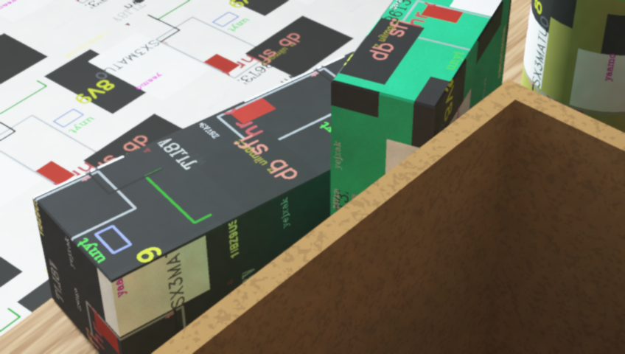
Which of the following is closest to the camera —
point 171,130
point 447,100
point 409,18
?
point 447,100

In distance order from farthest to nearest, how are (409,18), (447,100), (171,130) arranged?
(171,130)
(409,18)
(447,100)

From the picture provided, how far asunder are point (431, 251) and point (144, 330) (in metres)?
0.162

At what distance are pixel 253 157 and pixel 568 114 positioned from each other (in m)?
0.188

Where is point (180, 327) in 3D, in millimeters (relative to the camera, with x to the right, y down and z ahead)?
(-61, 69, 569)

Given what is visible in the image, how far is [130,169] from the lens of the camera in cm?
58.1

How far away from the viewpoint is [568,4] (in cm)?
56.1

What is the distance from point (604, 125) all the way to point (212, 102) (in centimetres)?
163.5

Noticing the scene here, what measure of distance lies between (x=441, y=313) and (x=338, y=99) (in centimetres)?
9.5

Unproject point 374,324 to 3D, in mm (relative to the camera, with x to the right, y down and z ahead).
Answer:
(22, 53, 441)

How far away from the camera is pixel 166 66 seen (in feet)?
6.982

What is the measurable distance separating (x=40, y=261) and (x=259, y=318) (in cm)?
143.2

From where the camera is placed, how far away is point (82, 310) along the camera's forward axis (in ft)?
1.892

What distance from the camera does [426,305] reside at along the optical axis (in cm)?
47.0

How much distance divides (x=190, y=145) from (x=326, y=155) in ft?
0.216

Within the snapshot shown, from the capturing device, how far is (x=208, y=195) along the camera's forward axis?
56.6 centimetres

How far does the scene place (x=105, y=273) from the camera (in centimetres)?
52.8

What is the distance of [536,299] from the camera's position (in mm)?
497

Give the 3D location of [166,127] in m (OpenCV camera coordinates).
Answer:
(-0.237, -0.081, 1.996)

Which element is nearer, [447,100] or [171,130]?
[447,100]

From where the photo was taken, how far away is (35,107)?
2.039 meters
